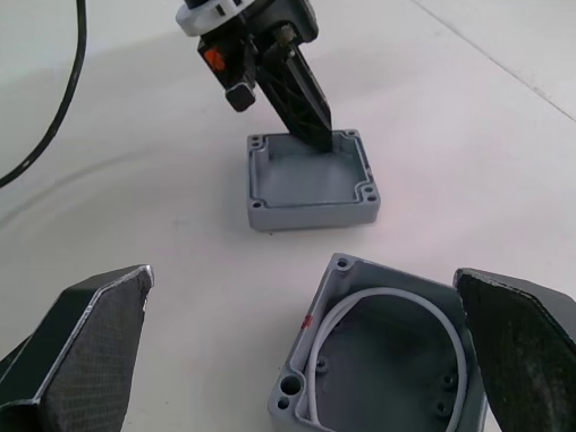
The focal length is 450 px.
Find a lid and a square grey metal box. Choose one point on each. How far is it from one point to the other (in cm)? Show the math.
Lid: pixel (558, 378), depth ≈ 6.7 cm
Square grey metal box: pixel (303, 188), depth ≈ 26.1 cm
Difference across the image ≈ 6.7 cm
Depth difference = 26.1 - 6.7 = 19.4 cm
Total distance = sqrt(difference across the image^2 + depth difference^2) = sqrt(6.7^2 + 19.4^2) = 20.5 cm
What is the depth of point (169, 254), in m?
0.251
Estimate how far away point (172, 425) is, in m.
0.191
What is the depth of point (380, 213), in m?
0.260
